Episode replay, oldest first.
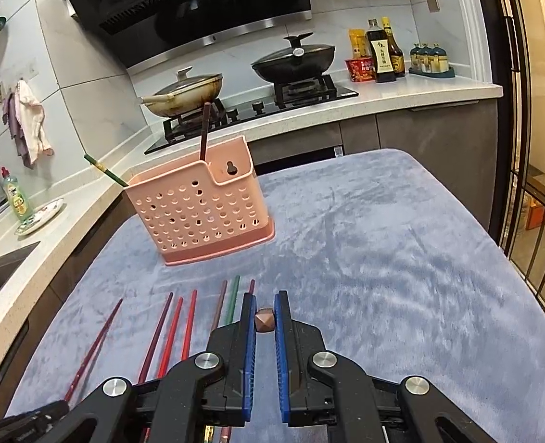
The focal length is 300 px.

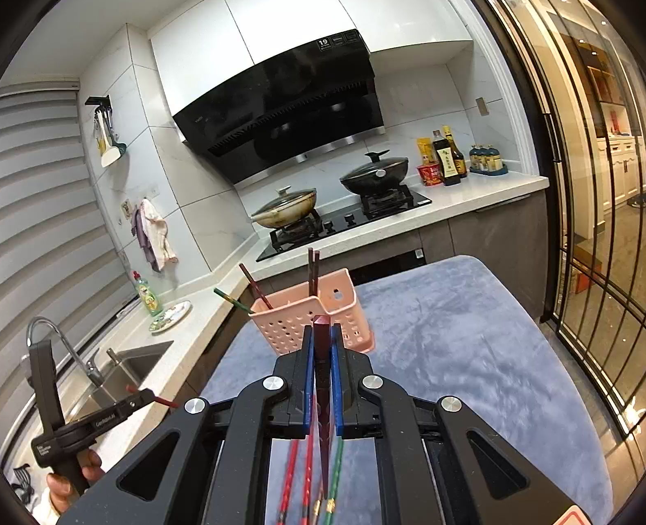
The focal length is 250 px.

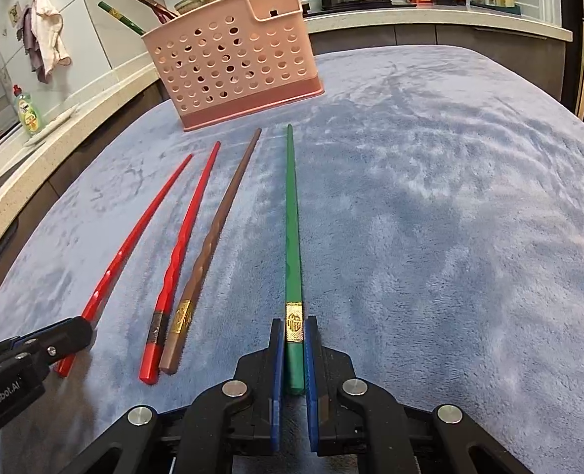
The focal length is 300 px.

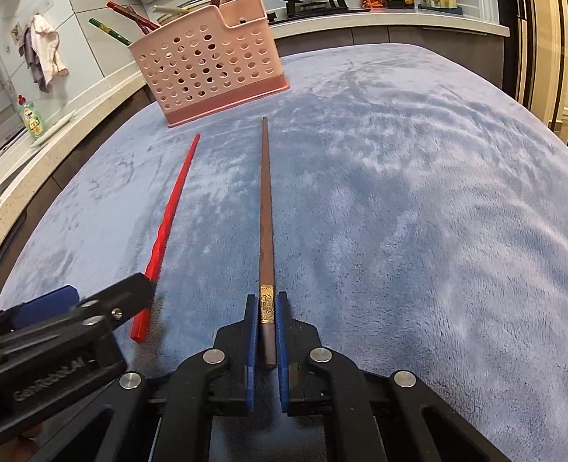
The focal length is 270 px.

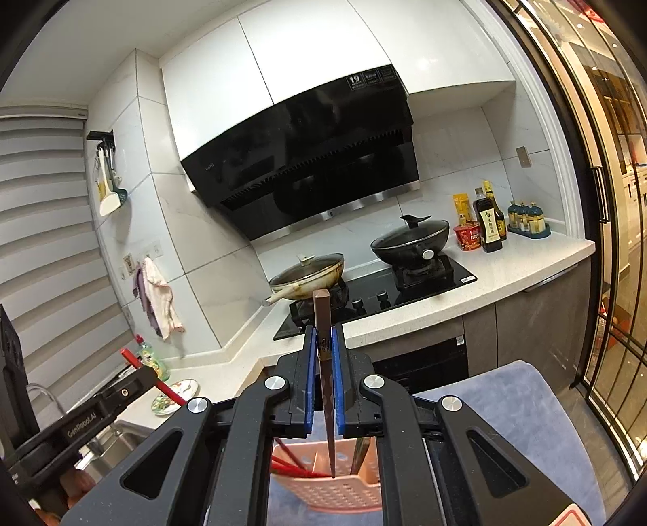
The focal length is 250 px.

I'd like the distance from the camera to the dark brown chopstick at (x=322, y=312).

about 115 mm

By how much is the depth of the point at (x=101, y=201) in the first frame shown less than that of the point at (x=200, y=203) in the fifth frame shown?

244 mm

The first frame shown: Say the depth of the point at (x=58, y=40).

about 688 mm

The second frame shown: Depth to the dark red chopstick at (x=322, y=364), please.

about 101 mm

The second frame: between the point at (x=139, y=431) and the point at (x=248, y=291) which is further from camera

the point at (x=248, y=291)

